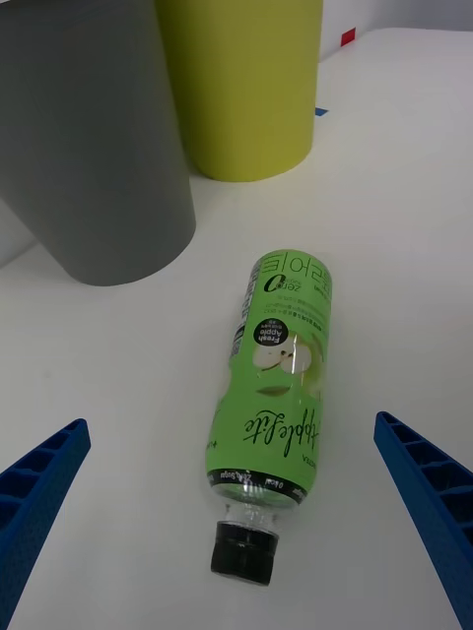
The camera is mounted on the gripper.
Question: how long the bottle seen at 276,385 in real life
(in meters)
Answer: 0.201 meters

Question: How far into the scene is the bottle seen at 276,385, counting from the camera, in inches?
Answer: 8.5 inches

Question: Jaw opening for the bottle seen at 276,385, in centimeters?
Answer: 6.0 centimeters

